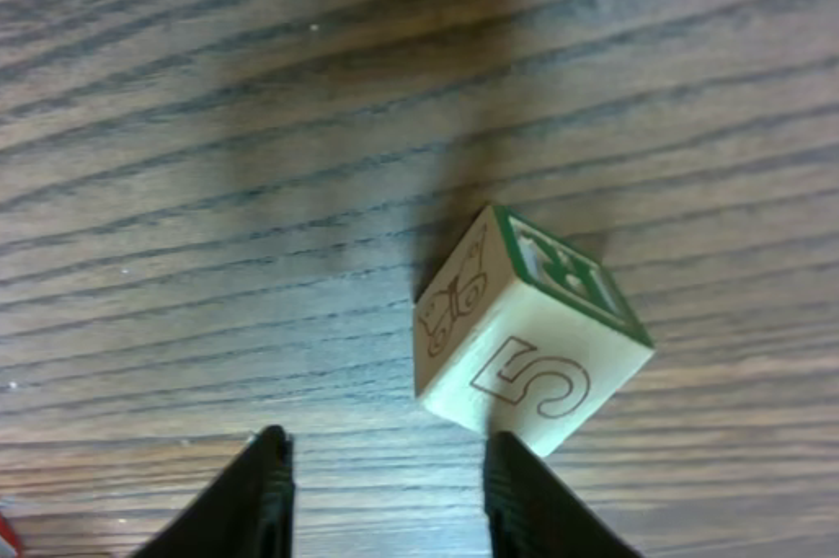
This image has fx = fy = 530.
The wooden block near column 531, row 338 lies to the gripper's right.
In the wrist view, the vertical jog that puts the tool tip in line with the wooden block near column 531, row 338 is 24 mm up.
